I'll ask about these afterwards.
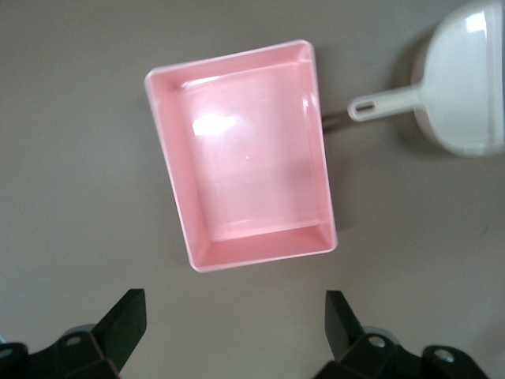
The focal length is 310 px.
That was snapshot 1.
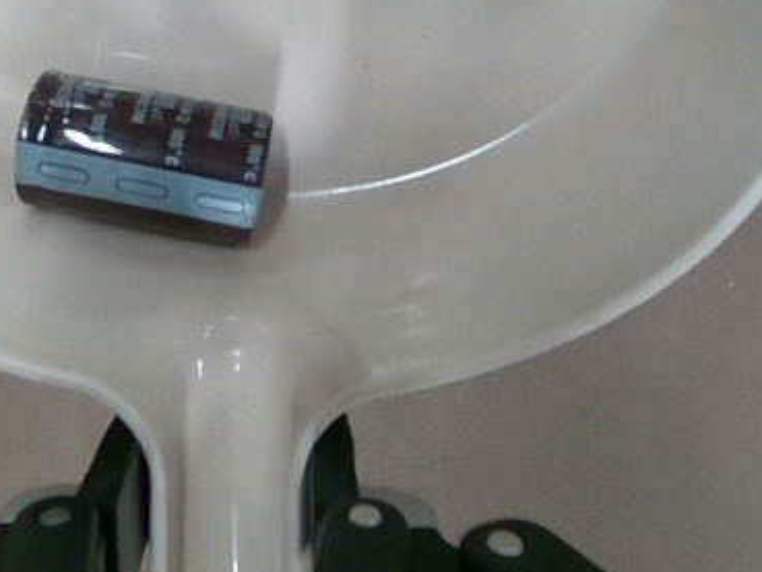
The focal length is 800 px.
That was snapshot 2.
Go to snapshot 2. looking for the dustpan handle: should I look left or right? left
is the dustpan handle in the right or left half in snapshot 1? right
